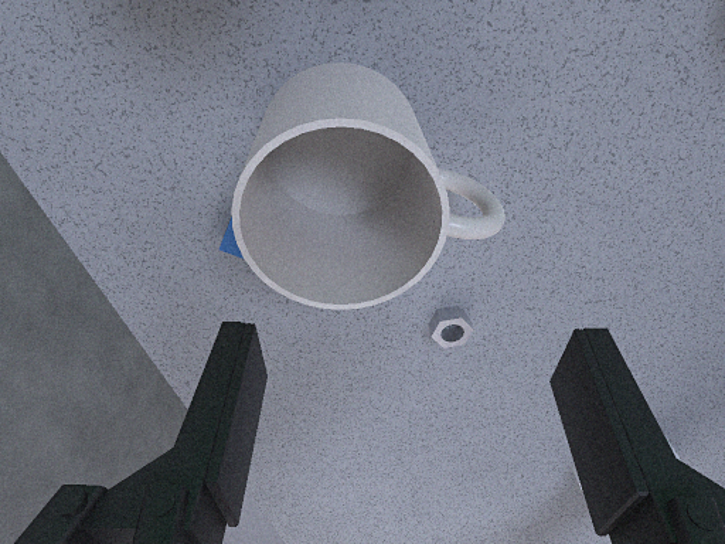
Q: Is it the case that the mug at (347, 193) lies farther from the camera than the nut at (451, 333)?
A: no
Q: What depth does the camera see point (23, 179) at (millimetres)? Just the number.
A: 267
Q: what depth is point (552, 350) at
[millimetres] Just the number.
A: 365
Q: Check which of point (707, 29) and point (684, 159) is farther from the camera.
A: point (684, 159)
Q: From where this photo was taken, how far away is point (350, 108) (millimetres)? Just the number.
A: 178
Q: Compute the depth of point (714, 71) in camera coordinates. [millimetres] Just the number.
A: 250
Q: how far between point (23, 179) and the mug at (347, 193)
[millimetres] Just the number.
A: 181
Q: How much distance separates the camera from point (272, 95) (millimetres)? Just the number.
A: 247
